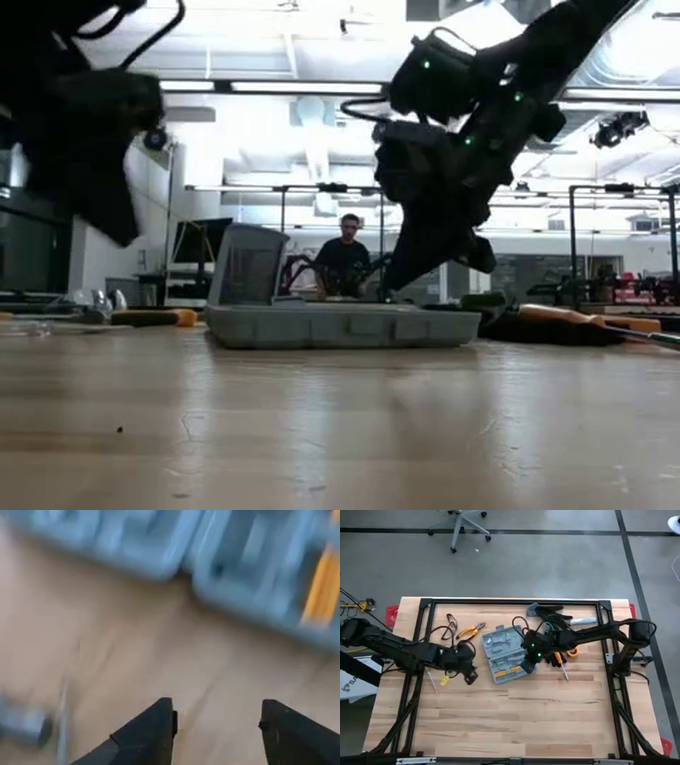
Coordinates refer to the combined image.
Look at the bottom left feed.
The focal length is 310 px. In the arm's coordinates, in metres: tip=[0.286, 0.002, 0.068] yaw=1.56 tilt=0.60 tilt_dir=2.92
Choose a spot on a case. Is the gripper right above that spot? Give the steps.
Case: at (203, 539)
Spot straight below the gripper: (186, 722)
Gap right in the picture ≈ 0.007 m
Gap up in the picture ≈ 0.107 m
Picture right, in the arm's axes = (cos(yaw), sin(yaw)) = (cos(1.56), sin(1.56)) = (0.011, 1.000)
Picture up, in the arm's axes = (-sin(yaw), cos(yaw)) = (-1.000, 0.011)
Move = gap right × picture right + gap up × picture up = 0.007 × (0.011, 1.000) + 0.107 × (-1.000, 0.011) = (-0.107, 0.008) m
Target = tip + move = (0.286, 0.002) + (-0.107, 0.008) = (0.179, 0.010) m
Distance to move = √((-0.107)² + 0.008²) = 0.107 m
Lined up (within 0.02 m)? 0.107 ≥ 0.02, so no
